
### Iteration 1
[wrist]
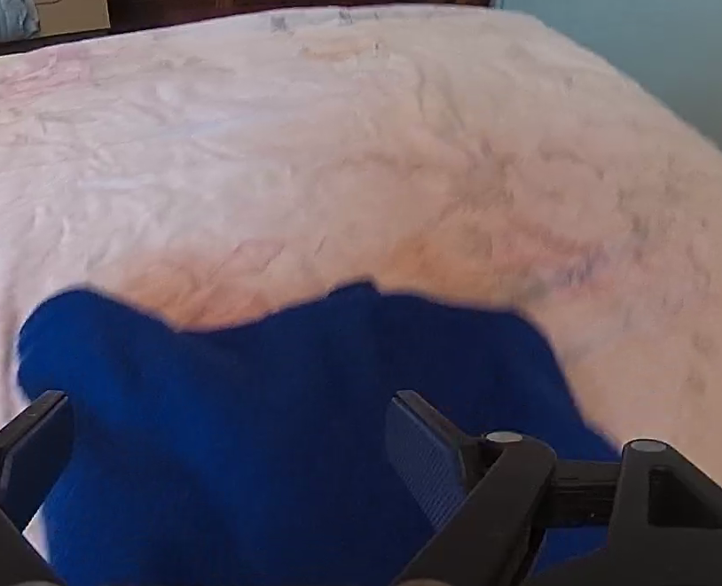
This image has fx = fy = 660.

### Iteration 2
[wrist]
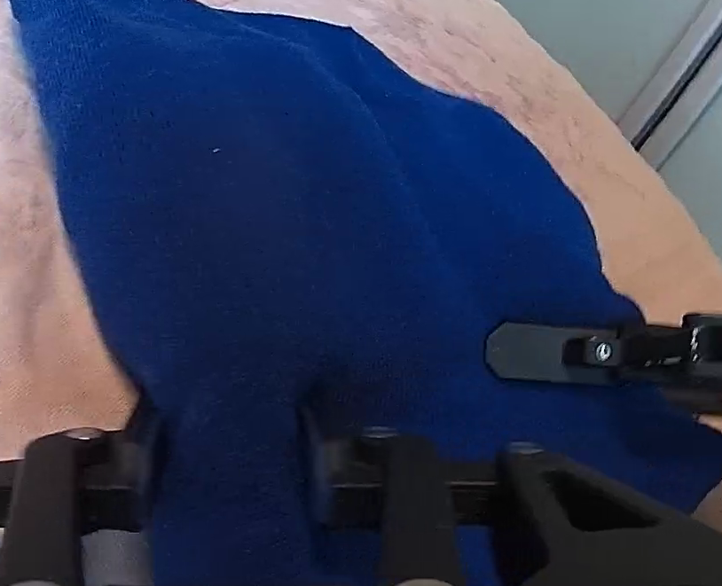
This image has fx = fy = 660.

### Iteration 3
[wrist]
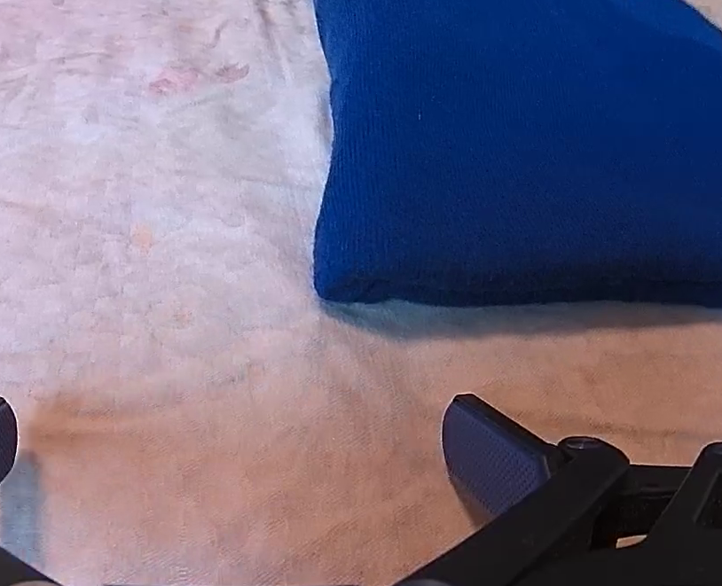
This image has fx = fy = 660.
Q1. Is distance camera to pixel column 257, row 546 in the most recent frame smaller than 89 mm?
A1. Nope.

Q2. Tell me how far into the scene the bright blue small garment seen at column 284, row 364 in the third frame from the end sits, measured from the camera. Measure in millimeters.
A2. 256

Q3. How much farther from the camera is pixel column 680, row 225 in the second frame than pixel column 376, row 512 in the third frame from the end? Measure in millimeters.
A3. 273

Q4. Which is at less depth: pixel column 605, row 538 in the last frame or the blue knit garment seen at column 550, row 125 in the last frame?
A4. pixel column 605, row 538 in the last frame

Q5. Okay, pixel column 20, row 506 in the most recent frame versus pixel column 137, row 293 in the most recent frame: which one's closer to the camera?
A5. pixel column 20, row 506 in the most recent frame

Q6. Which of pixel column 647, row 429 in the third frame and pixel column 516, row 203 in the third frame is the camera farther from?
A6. pixel column 516, row 203 in the third frame

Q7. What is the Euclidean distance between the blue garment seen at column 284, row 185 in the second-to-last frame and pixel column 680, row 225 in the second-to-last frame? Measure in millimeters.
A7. 431

